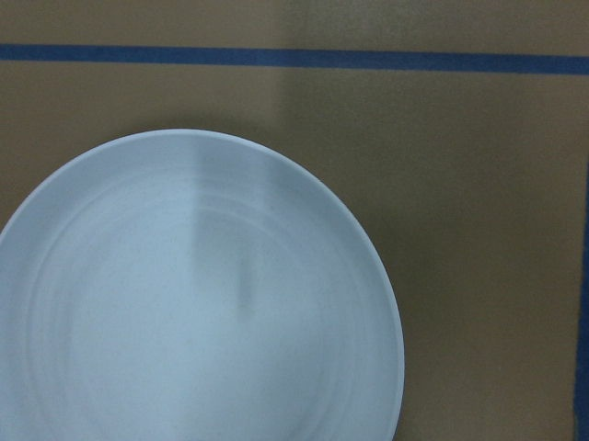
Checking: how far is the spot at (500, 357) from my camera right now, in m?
0.226 m or so.

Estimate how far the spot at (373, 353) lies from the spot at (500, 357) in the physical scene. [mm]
71 mm

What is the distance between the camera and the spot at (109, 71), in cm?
Its depth is about 25.1 cm.

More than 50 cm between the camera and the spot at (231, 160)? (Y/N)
N

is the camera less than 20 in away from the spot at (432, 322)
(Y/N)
Y

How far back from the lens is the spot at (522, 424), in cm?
About 22.5 cm.

